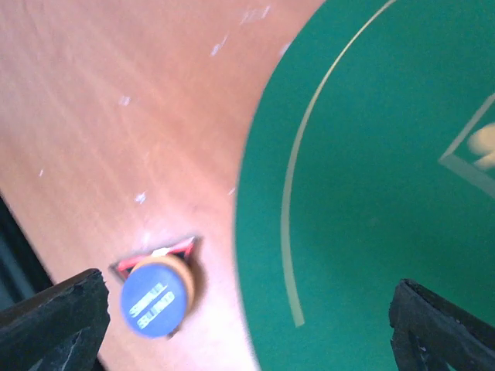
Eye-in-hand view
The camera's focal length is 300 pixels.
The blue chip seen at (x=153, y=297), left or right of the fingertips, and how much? 65 millimetres to the left
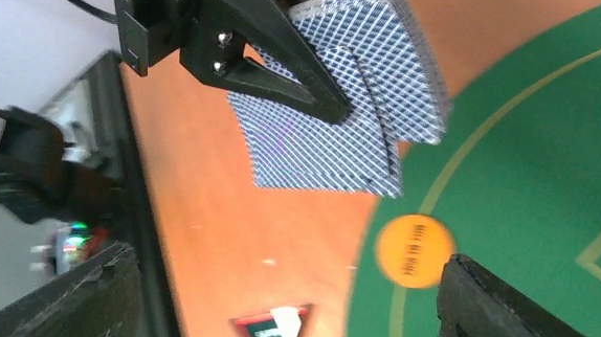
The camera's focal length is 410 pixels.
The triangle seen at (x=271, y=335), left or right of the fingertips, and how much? 14 millimetres to the left
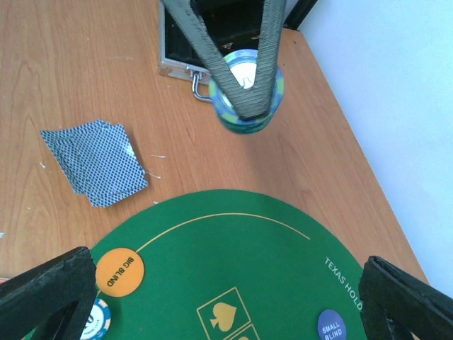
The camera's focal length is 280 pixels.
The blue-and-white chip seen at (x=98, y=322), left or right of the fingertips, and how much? 118 millimetres to the left
